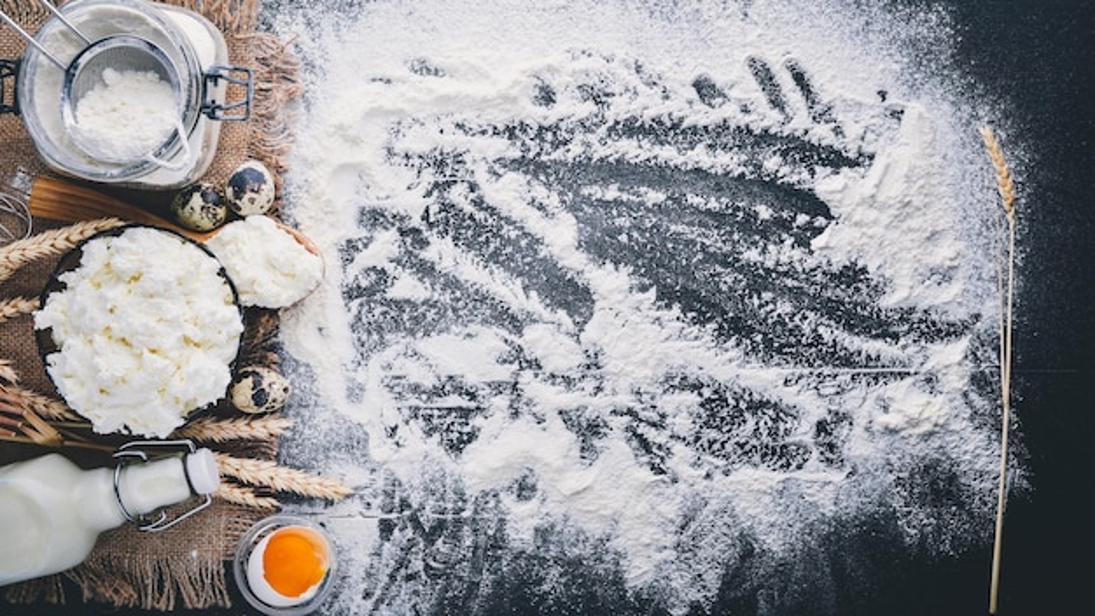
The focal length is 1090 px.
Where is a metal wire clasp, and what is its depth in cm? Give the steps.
Pixel: (144, 457)
Endpoints: (139, 441), (170, 527)
Size in pixels = sqrt((170 - 139)^2 + (527 - 441)^2) = 91 px
True size ≈ 5.4 cm
Distance = focal length * true size / size in pixels = 1090 * 5.4 / 91 = 64.7 cm
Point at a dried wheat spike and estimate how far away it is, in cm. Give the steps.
Pixel: (280, 478)
Endpoints: (217, 462), (348, 494)
Size in pixels = sqrt((348 - 217)^2 + (494 - 462)^2) = 135 px
True size ≈ 8.2 cm
Distance = focal length * true size / size in pixels = 1090 * 8.2 / 135 = 66.2 cm
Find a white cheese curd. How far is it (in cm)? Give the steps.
Pixel: (142, 333)
Endpoints: (116, 431), (167, 233)
Size in pixels = sqrt((167 - 116)^2 + (431 - 233)^2) = 204 px
True size ≈ 11.2 cm
Distance = focal length * true size / size in pixels = 1090 * 11.2 / 204 = 59.8 cm
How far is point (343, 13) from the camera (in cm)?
68.7
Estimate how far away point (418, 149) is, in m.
0.689
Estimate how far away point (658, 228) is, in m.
0.694
